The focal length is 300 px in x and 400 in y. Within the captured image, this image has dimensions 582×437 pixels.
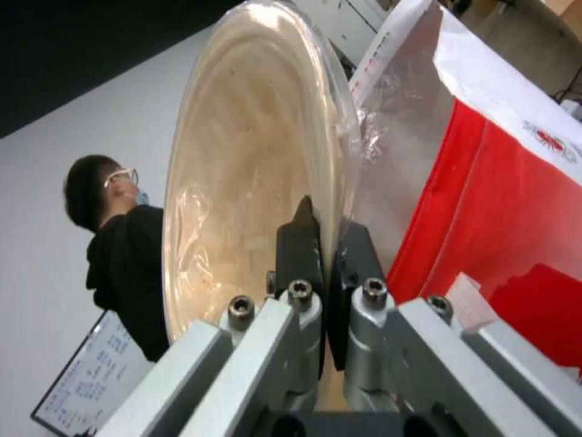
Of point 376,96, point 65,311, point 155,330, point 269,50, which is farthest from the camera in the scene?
point 65,311

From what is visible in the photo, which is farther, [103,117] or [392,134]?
[103,117]

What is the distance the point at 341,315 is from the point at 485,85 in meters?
0.27

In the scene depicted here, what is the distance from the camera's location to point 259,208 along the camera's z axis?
0.19 metres

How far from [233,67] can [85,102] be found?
411.2cm

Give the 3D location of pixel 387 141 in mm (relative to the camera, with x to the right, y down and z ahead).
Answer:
(153, -93, 462)

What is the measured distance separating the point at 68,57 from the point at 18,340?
7.738 feet

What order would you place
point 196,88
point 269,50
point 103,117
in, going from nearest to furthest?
point 269,50, point 196,88, point 103,117

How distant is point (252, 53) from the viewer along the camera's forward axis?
15.0cm

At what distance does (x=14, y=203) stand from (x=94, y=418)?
65.45 inches

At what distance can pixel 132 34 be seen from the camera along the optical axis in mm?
3954

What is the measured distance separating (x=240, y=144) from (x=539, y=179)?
19.9 cm

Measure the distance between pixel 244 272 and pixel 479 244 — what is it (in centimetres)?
15.4

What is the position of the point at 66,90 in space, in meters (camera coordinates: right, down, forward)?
(-2.499, -1.088, 3.254)

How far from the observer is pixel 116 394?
2184 mm

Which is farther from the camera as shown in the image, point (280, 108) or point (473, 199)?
point (473, 199)

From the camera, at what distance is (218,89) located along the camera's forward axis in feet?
0.58

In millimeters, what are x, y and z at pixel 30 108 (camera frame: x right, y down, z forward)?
(-2672, -862, 2999)

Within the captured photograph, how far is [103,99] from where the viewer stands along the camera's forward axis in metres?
3.54

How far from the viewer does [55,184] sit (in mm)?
2833

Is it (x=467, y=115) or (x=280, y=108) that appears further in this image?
(x=467, y=115)

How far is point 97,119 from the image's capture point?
340.8cm

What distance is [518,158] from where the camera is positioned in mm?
198
